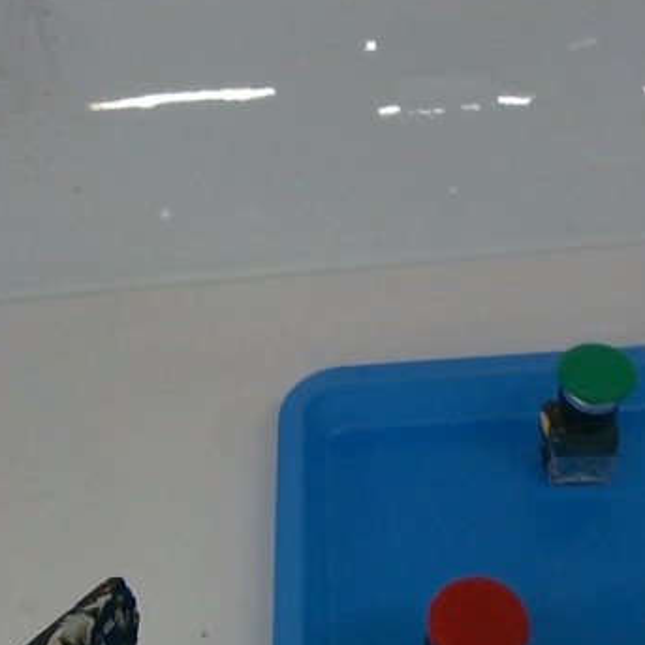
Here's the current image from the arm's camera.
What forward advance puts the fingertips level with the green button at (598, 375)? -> 248 mm
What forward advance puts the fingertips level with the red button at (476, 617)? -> 132 mm
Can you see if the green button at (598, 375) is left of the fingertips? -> no
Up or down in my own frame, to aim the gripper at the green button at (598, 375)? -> down
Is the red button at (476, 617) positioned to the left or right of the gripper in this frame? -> right
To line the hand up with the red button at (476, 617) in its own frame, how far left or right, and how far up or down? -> 26 mm to the right, then 131 mm down
